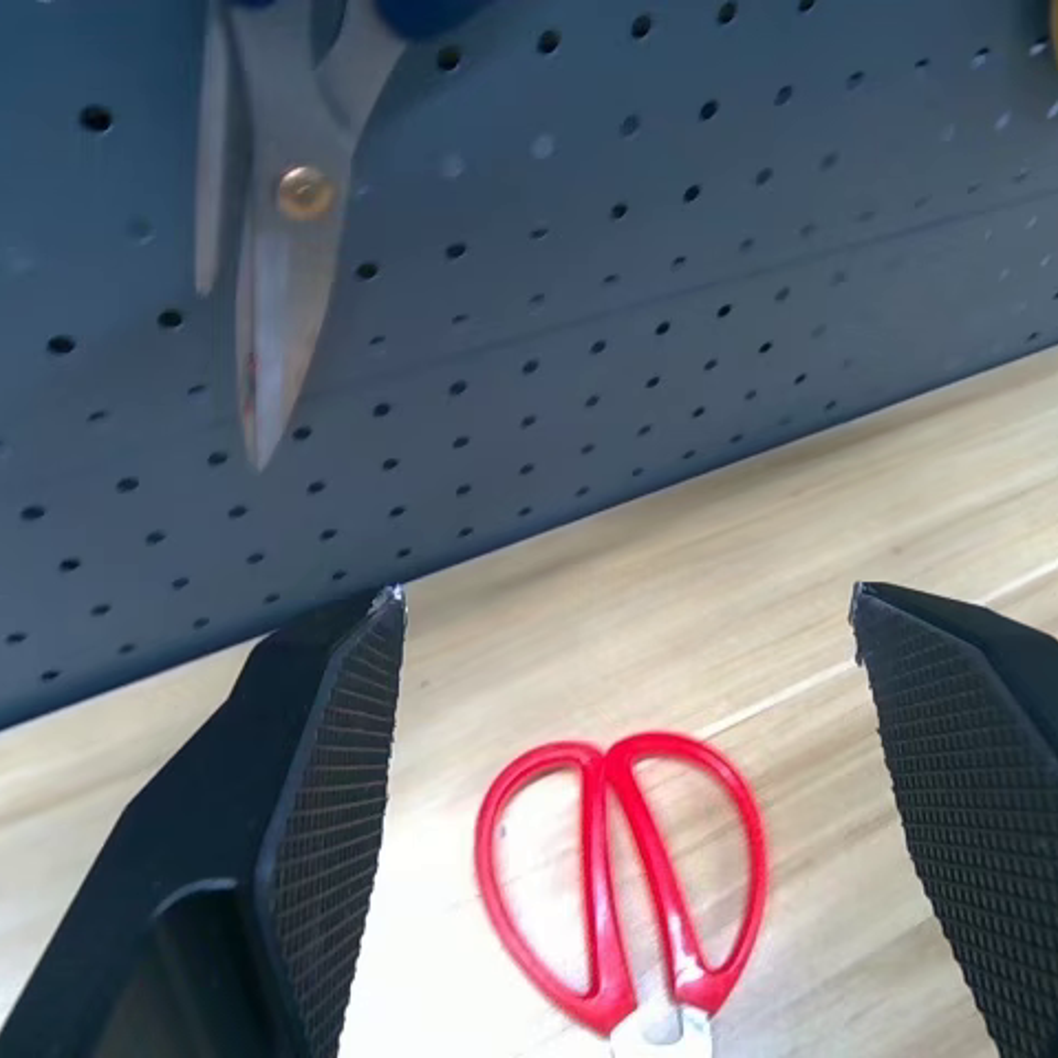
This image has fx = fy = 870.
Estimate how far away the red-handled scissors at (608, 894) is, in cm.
25.3
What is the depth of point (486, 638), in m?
0.302
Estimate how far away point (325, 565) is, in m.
0.290
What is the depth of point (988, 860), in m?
0.074
